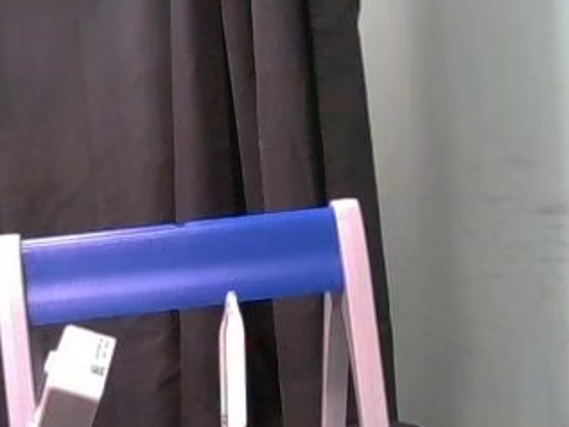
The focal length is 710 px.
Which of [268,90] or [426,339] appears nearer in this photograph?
[268,90]

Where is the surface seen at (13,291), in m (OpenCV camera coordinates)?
(-0.209, 0.059, 0.522)

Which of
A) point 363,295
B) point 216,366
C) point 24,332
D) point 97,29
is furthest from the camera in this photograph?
point 97,29

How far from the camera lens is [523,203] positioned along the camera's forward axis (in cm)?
103.2

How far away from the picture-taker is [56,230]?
3.982 ft

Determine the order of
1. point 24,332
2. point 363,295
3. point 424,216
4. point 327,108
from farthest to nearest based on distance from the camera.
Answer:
point 424,216 > point 327,108 > point 363,295 > point 24,332

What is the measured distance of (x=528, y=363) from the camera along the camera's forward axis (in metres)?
1.056

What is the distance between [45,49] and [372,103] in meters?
0.616

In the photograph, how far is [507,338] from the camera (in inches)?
43.13

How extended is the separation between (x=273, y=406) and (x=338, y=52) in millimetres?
538

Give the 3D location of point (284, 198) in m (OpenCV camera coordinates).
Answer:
(-0.002, -0.018, 0.930)

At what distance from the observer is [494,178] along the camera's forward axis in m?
1.087

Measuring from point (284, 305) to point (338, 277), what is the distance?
377mm

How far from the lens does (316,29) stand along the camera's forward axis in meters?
0.927

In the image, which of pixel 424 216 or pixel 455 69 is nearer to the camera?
pixel 455 69

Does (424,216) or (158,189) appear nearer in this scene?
(158,189)

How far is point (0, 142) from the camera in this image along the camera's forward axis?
3.936 feet

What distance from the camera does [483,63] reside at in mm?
1085

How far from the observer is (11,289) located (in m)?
0.522

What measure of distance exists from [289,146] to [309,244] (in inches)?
13.93

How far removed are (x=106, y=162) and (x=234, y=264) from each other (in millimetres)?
693

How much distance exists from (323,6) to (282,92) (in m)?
0.117

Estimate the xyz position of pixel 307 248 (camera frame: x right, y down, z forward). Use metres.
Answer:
(0.018, 0.029, 0.587)
